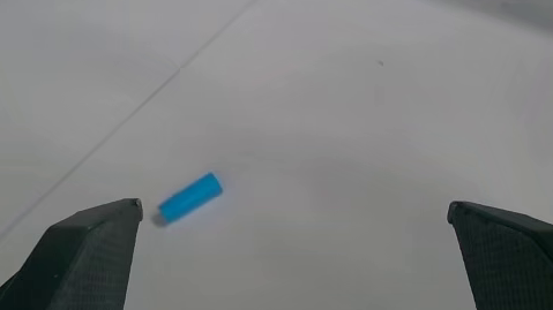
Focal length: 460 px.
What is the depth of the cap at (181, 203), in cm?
23.3
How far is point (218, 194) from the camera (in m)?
0.230
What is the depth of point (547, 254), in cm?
7.0
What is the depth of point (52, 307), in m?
0.061
